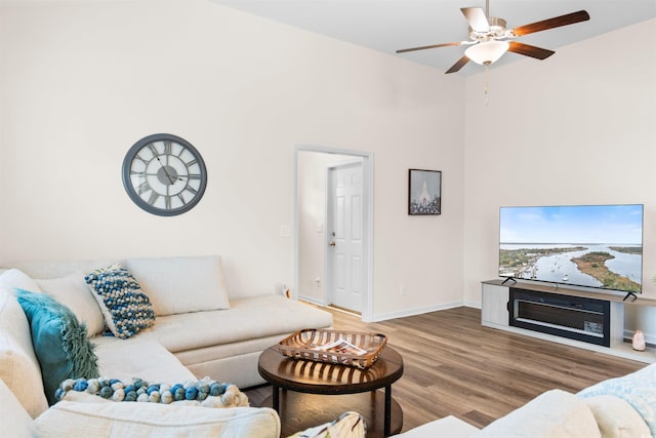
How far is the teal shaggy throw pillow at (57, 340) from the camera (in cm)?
145.3
